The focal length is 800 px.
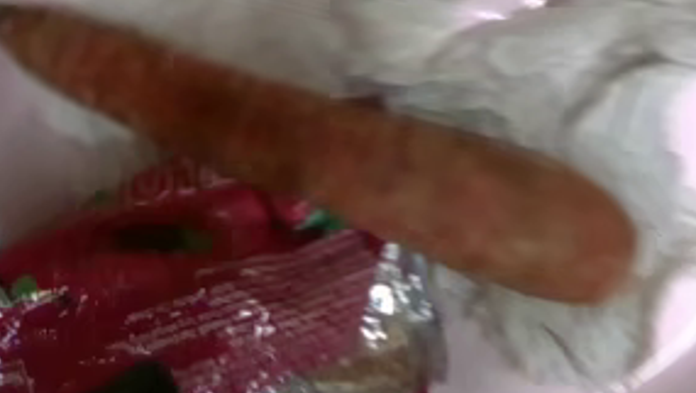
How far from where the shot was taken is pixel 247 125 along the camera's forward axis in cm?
14.2

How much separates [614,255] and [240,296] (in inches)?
2.69

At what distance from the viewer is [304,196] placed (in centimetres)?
14.5

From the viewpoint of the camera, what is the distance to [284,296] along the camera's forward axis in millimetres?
149

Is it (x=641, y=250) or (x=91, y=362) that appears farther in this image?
(x=641, y=250)

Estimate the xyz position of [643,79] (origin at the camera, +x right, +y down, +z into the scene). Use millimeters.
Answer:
(64, -25, 164)

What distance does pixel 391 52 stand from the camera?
0.164 m

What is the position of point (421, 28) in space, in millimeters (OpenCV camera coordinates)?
(15, -36, 165)

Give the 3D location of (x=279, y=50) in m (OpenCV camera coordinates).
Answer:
(-0.013, -0.030, 0.164)

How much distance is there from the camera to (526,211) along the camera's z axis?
141mm

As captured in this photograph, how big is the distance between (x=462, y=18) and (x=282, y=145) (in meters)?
0.052

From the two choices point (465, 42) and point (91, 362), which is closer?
point (91, 362)

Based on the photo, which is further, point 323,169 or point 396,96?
point 396,96

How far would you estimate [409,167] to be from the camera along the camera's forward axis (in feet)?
0.465

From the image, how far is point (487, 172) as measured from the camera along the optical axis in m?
0.142

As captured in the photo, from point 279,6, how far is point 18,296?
0.071 m

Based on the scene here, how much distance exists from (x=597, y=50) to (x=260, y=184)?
0.077m

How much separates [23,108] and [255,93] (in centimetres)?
5.2

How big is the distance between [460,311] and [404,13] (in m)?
0.065

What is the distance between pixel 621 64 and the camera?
0.164m

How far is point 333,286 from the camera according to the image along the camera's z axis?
0.152 m
